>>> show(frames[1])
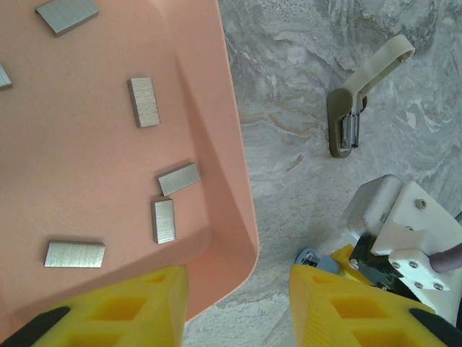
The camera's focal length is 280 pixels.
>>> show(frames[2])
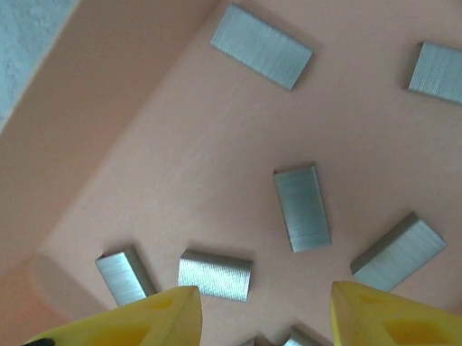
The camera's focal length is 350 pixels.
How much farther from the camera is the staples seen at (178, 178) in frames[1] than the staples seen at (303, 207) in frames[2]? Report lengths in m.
0.072
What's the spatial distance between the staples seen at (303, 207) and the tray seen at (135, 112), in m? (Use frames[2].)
0.059
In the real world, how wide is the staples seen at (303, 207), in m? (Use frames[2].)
0.013
